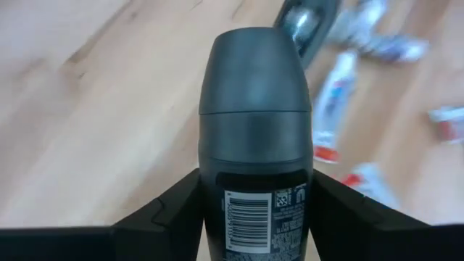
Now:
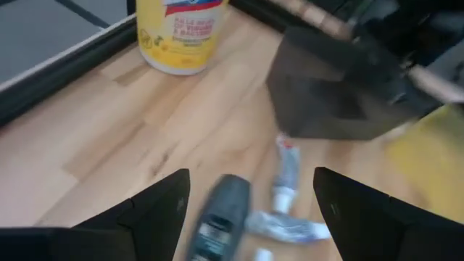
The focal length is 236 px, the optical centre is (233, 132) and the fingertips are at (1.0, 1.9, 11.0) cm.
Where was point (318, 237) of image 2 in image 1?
[406, 55]
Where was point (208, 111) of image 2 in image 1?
out of view
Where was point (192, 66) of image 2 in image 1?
out of view
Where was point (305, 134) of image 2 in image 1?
out of view
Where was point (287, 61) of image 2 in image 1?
out of view
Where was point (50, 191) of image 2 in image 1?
out of view
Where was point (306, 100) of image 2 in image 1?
out of view
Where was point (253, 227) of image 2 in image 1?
[337, 35]
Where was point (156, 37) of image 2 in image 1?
out of view
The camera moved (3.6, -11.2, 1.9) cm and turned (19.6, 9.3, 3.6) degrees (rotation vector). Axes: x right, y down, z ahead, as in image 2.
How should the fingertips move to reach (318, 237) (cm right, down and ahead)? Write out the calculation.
Same point in image 1: (406, 55)
Lens distortion: small
With the camera's turn undone = (406, 55) rotated by (-19.6, -9.3, -3.6) degrees = (344, 133)
Parallax in y = 133 - 237 = -104 px
Pixels from centre = 133 - 132 = 1 px
Depth = (focal length * move down - pixels from centre * move ahead) / parallax = (236 * (-11.2) - 1 * 1.9) / (-104) = (-2643.2 - 1.9) / (-104) = -2645.1 / (-104) = 25.4 cm
Right of the camera ~ 9.3 cm
Down from the camera ~ 11.4 cm
From the fingertips = (right, down, depth) - fingertips = (9.3, 11.4, 25.4) - (1.0, 1.9, 11.0) = (8.3, 9.5, 14.4) cm
Is that point where the fingertips would close? no
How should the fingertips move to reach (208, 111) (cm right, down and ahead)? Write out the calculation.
Same point in image 1: out of view, so can't triangulate
Depth by eye ~ 31.6 cm
Right of the camera = (x - centre x) * depth / focal length = (208 - 233) * 31.6 / 236 = -3.3 cm
Down from the camera = (y - centre y) * depth / focal length = (111 - 132) * 31.6 / 236 = -2.8 cm
From the fingertips = (right, down, depth) - fingertips = (-3.3, -2.8, 31.6) - (1.0, 1.9, 11.0) = (-4.3, -4.7, 20.6) cm
Is that point where the fingertips would close? no
